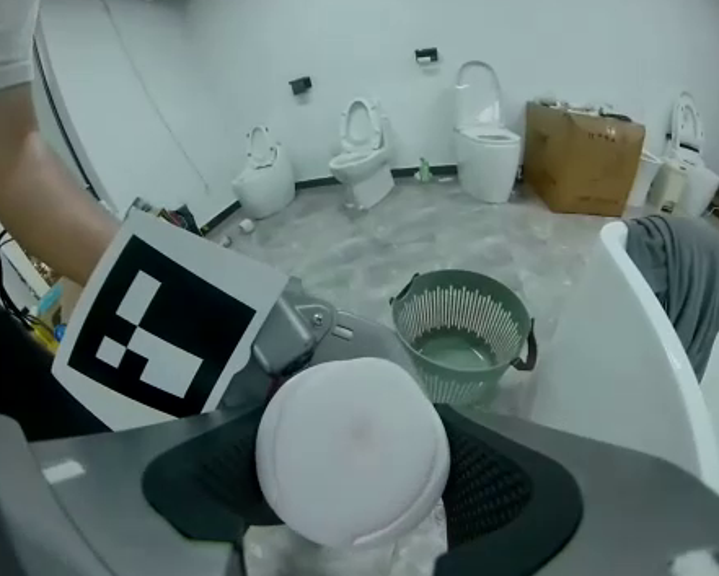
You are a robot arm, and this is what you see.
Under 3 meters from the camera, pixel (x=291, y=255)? Yes
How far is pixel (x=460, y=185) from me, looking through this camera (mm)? 1861 millimeters
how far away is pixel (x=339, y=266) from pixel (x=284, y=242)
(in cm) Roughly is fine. 61 centimeters
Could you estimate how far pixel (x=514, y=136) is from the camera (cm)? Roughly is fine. 134 centimeters
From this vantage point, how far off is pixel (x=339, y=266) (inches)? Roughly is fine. 53 inches
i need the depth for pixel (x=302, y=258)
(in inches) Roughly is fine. 58 inches
